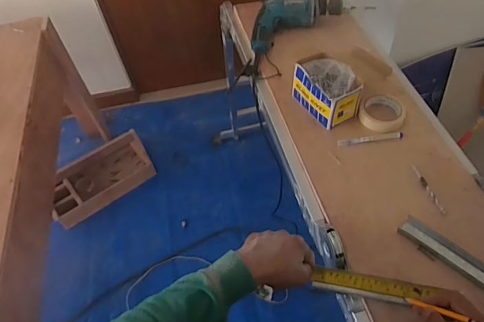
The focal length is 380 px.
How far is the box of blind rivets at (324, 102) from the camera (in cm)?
82.9
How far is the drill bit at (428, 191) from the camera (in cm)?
73.3
